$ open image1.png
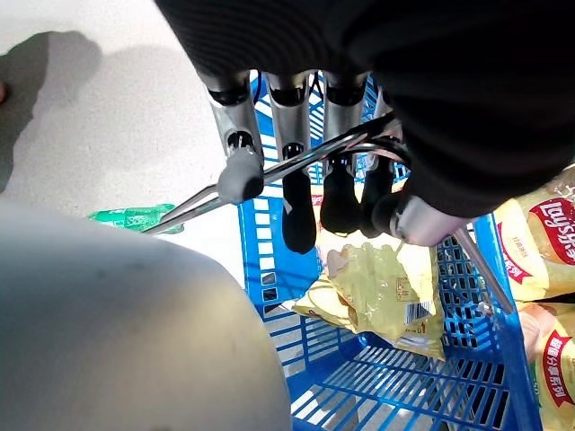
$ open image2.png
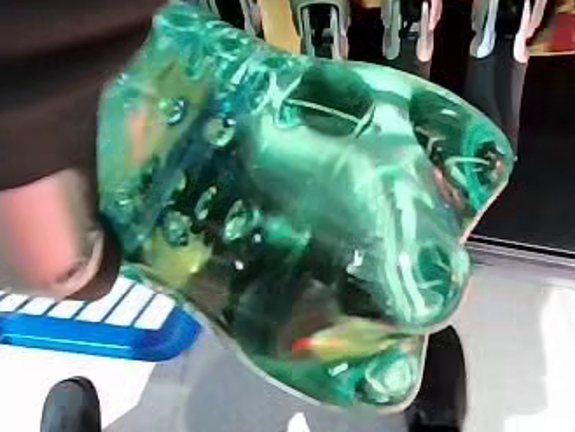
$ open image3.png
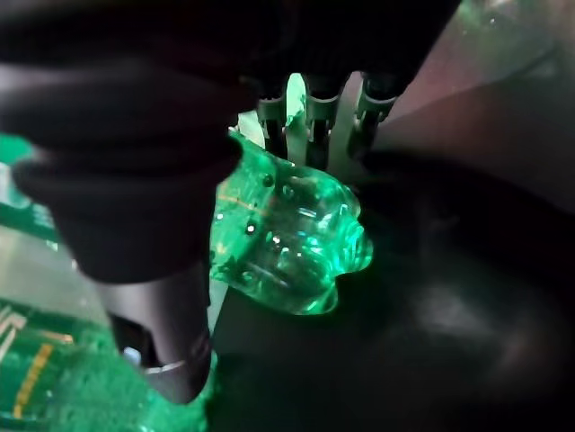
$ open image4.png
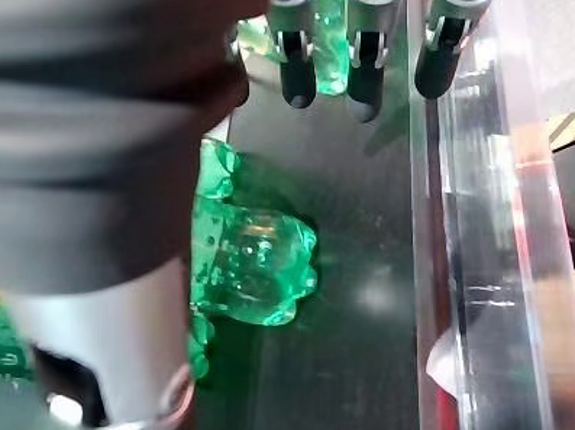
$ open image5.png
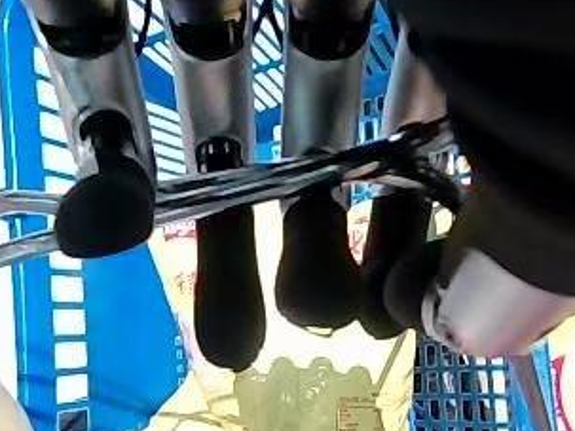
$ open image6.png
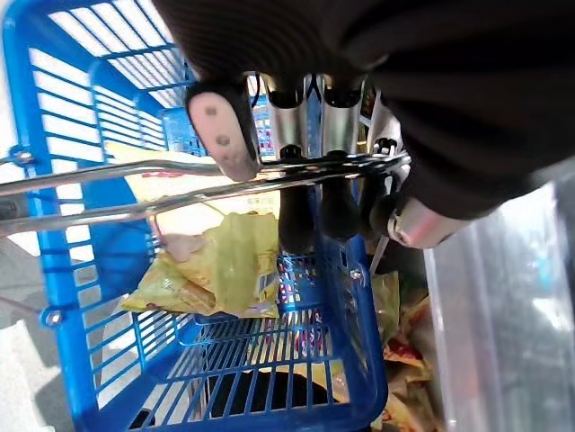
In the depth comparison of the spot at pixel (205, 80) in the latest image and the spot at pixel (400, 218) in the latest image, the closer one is the spot at pixel (205, 80) in the latest image.
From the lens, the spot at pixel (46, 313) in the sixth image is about 9.2 inches away.
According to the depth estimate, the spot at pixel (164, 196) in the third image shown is 2.1 inches from the camera.
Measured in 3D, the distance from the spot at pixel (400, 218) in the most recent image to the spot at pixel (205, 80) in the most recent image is 2.9 inches.
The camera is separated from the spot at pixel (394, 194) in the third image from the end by 8.5 inches.
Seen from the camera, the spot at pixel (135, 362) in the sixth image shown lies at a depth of 12.5 inches.
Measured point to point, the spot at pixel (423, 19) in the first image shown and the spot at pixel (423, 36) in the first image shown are 0.1 inches apart.
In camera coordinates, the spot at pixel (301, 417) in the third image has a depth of 5.1 inches.
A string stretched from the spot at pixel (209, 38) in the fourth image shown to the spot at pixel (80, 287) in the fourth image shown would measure 1.5 inches.
